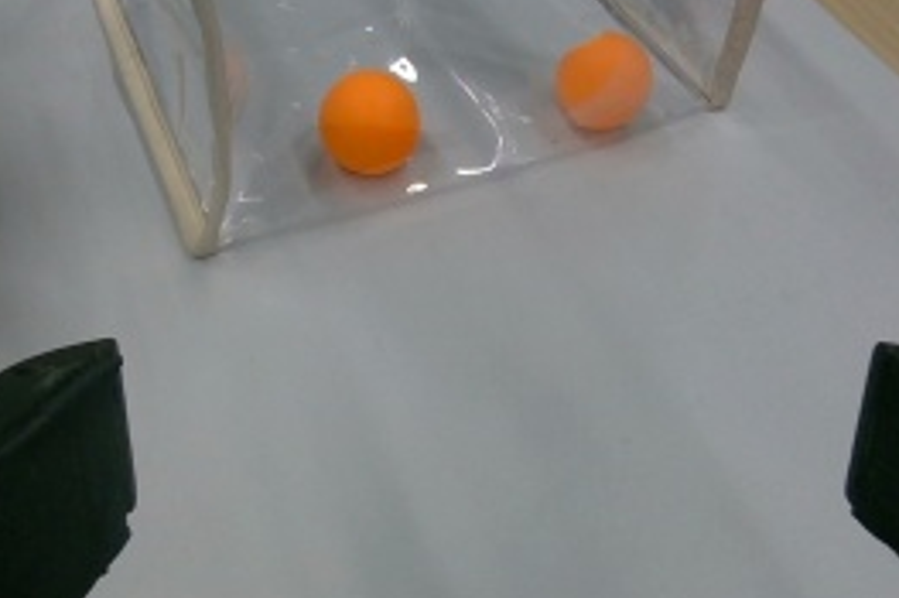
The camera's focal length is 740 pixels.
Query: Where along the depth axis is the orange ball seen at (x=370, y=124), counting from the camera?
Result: ~28.6cm.
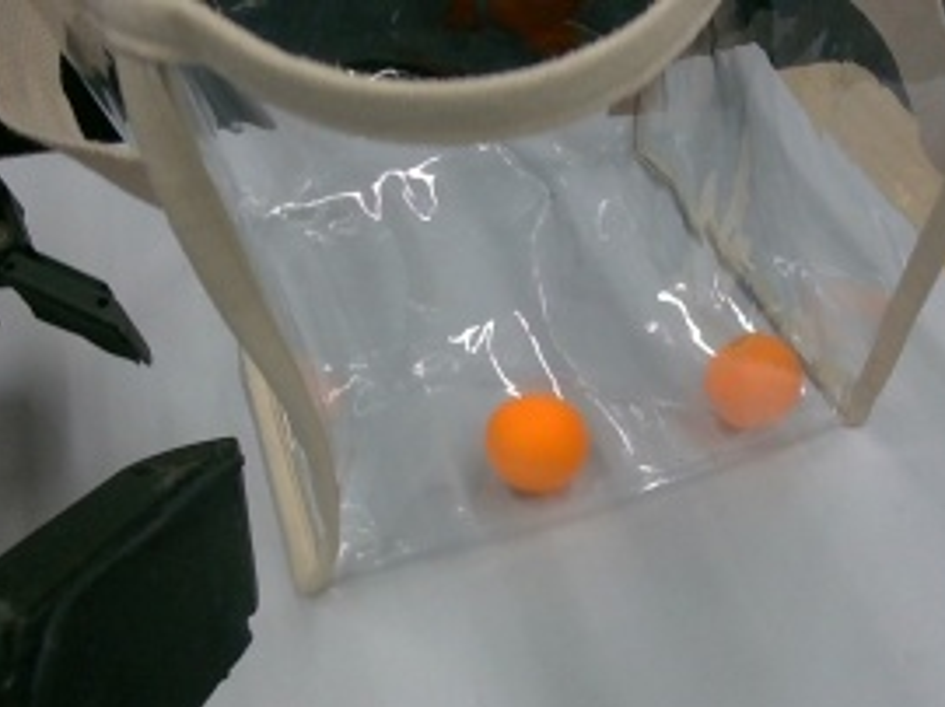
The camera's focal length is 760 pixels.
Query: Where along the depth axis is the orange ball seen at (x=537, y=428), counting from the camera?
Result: ~28.5cm.
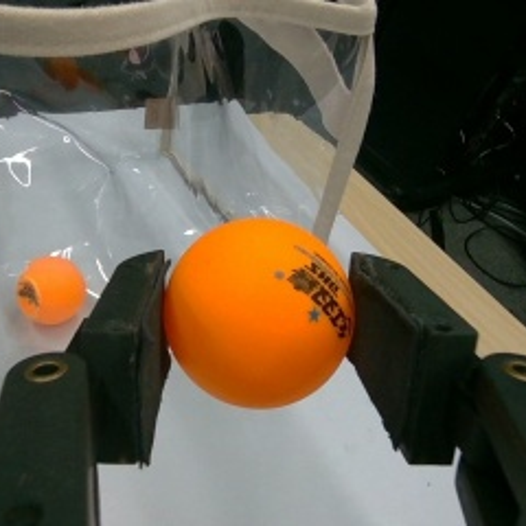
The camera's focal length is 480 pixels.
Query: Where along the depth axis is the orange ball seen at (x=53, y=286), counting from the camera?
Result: ~27.1cm.
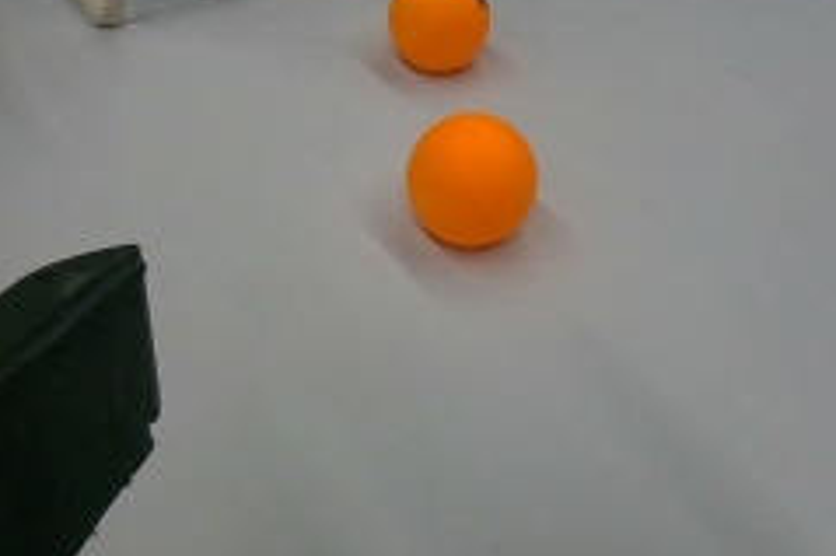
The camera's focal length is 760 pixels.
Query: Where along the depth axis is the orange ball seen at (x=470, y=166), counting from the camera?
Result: ~21.6cm.
